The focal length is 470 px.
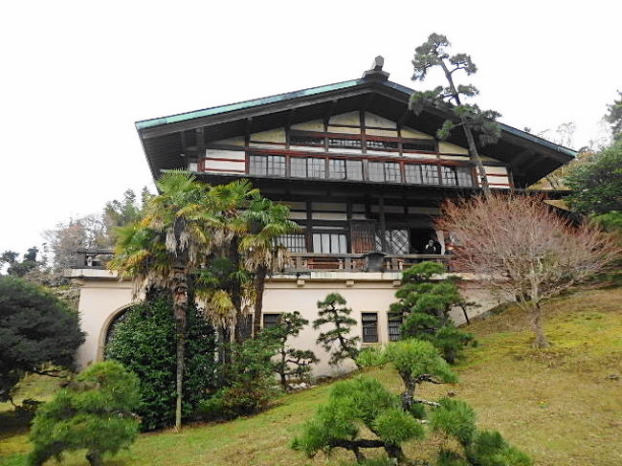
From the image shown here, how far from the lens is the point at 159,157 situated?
790 inches

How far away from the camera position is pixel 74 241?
119ft

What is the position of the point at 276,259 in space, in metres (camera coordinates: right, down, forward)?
(-0.94, 0.72, 12.61)

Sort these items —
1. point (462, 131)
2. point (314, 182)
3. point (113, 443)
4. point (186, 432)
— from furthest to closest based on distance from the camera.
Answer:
point (462, 131), point (314, 182), point (186, 432), point (113, 443)

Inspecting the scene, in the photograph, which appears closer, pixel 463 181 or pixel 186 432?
pixel 186 432

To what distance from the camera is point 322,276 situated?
16219mm

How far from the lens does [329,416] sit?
5.43 metres

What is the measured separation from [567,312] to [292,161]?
11957 mm

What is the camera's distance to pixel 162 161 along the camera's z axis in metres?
20.5

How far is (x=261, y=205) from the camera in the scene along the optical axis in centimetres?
1320

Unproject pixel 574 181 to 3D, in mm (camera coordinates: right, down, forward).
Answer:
(11405, -2235, 20203)

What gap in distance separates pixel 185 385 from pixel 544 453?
7.92m

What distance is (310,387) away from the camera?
14242 millimetres

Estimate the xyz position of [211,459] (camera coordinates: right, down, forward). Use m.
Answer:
(-1.71, 3.92, 8.07)

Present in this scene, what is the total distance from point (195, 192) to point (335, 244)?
848 centimetres

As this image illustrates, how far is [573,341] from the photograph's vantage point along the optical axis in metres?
12.6

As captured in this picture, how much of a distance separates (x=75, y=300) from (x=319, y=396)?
1731 centimetres

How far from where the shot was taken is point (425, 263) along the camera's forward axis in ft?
48.0

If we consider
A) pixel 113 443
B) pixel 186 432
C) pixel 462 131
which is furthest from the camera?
pixel 462 131

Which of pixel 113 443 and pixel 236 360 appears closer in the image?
pixel 113 443

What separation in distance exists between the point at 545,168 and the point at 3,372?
74.0 ft

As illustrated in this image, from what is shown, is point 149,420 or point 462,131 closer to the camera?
point 149,420

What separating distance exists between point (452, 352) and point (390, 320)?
3962mm
